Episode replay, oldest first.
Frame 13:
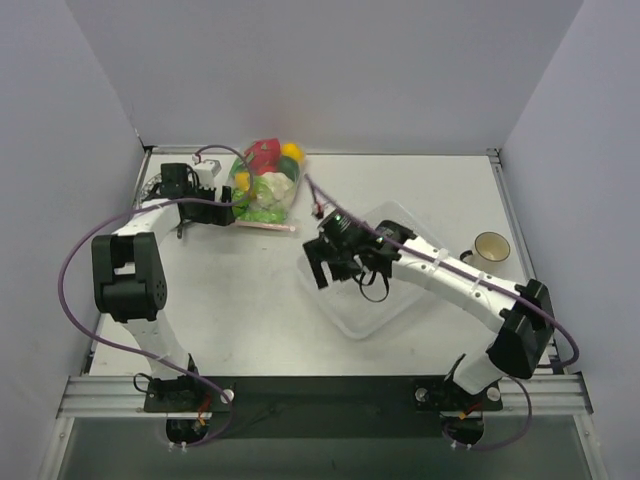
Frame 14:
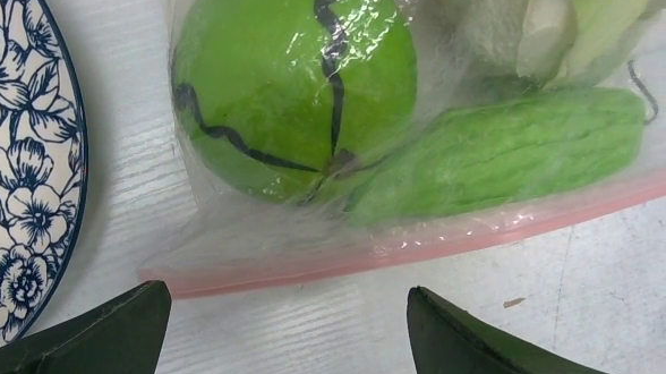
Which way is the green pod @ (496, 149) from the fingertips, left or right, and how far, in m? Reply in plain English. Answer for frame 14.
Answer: Lining my fingers up with the green pod @ (496, 149) takes a sideways move of 0.078m to the right.
